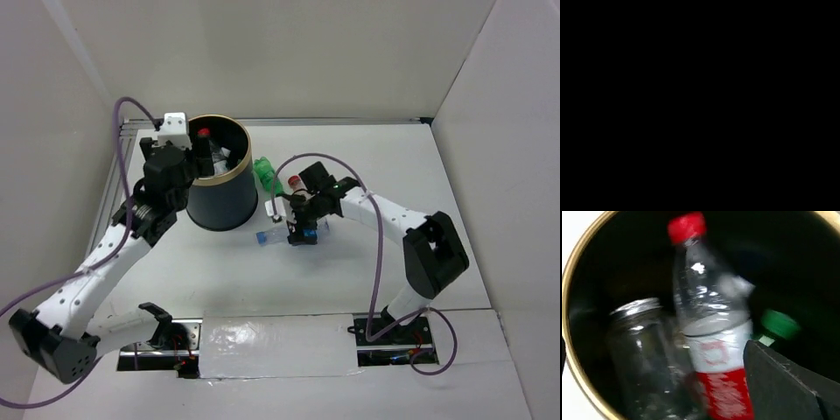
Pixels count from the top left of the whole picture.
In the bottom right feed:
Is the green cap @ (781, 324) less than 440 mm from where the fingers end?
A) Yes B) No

A) Yes

